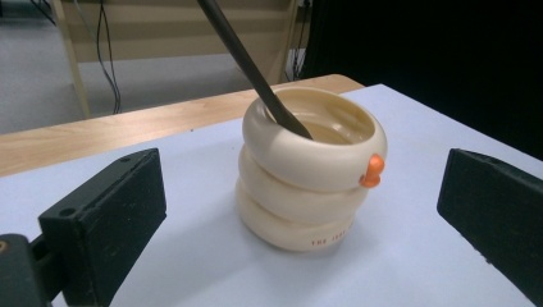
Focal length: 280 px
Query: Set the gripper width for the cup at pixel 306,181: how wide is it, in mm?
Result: 98
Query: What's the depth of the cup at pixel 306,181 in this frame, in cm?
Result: 16.9
